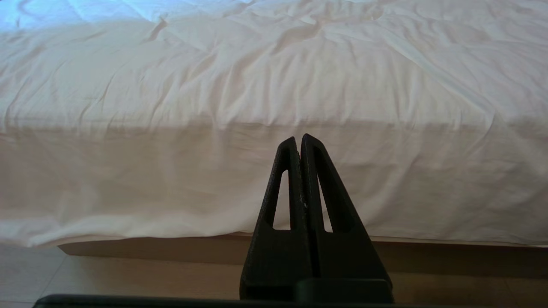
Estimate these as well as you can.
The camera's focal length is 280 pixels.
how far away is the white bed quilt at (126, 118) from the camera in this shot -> 36.9 cm
